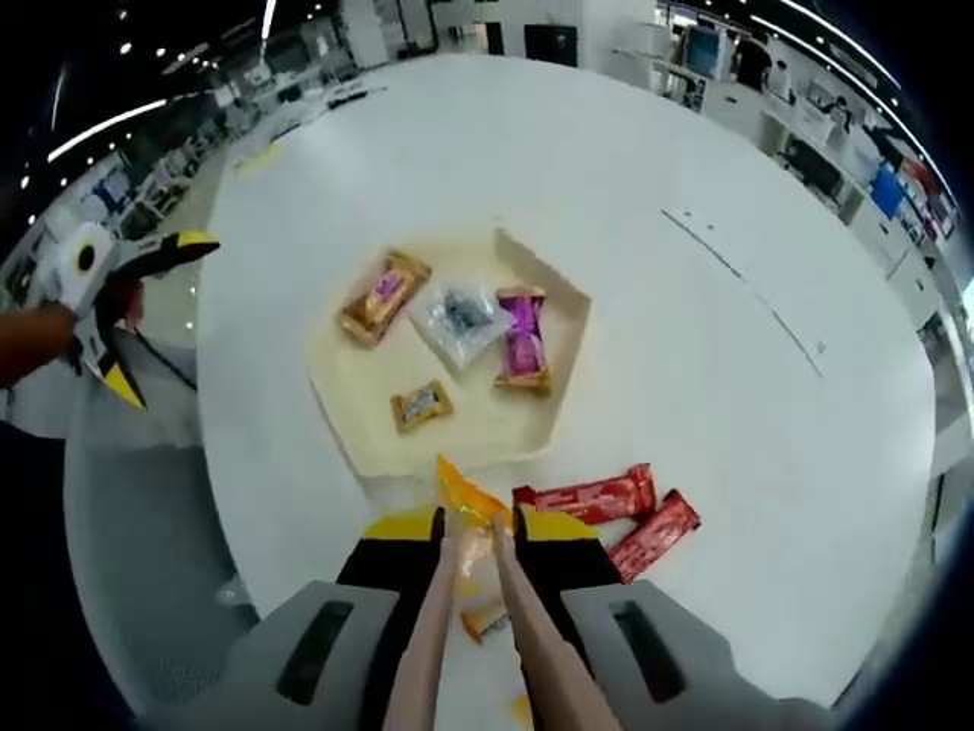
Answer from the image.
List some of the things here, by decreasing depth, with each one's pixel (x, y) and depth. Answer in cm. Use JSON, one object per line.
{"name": "brown wrapped snack", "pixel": [369, 316], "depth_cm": 25.0}
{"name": "cream plastic tray", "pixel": [353, 384], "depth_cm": 24.4}
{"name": "clear plastic packet", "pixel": [461, 320], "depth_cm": 24.2}
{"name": "brown wrapped snack", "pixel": [413, 410], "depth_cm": 22.0}
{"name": "purple wrapped snack", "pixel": [525, 367], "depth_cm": 22.0}
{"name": "red candy bar", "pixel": [630, 494], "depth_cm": 18.1}
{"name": "red candy bar", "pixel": [674, 518], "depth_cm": 16.6}

